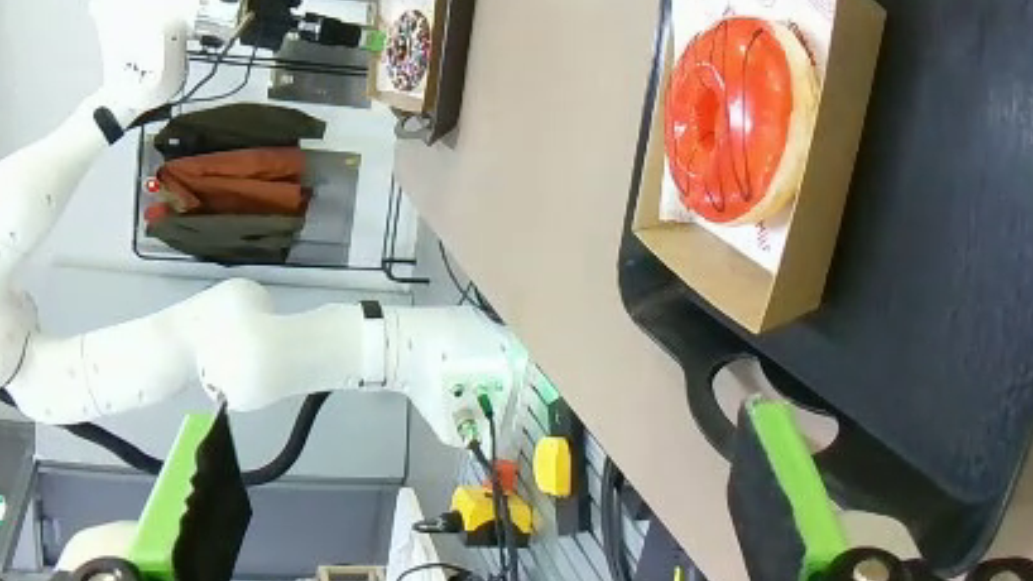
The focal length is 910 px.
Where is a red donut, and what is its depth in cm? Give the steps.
Position in the image: (741, 102)
Opposite edges: (742, 18), (742, 221)
Size in pixels = 221 - 18 = 203 px
Physical size: about 8.7 cm
Depth = focal length * physical size / size in pixels = 910 * 8.7 / 203 = 39.0 cm
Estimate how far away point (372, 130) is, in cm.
458.7
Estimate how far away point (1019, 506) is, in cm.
24.5
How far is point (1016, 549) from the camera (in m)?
0.24
